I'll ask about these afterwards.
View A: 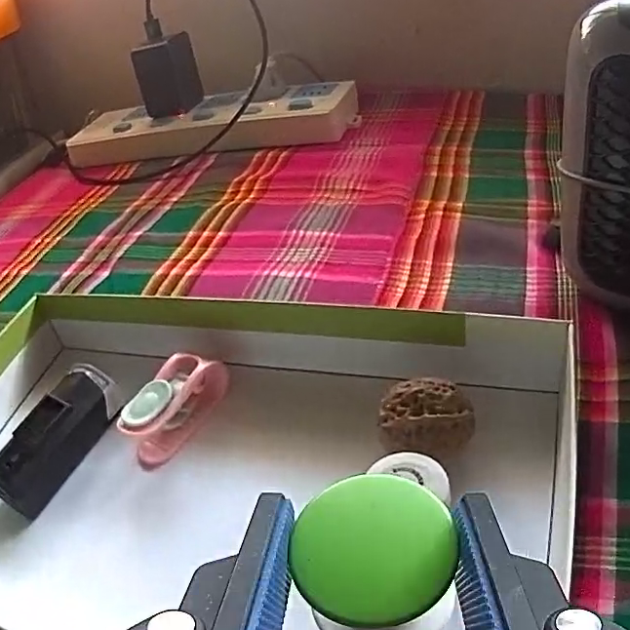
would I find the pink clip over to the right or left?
Left.
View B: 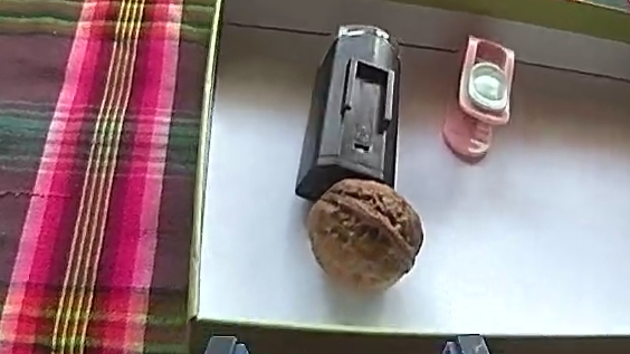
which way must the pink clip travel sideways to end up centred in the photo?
Left.
